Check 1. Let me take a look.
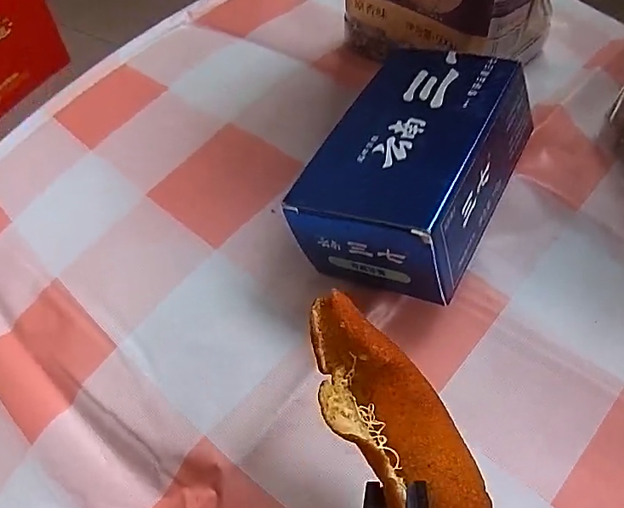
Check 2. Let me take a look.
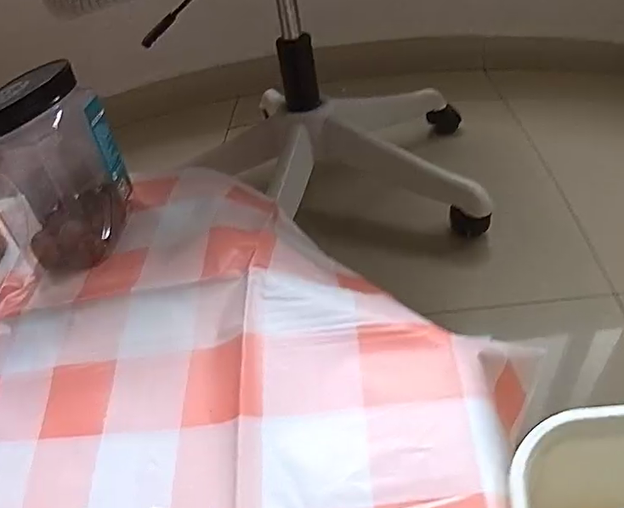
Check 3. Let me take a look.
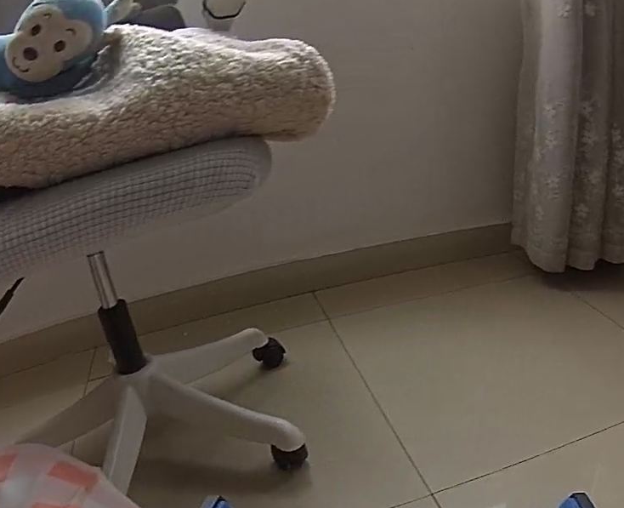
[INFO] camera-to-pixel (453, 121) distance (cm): 134
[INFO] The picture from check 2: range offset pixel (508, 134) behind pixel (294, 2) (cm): 29
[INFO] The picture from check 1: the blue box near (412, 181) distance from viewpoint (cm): 17
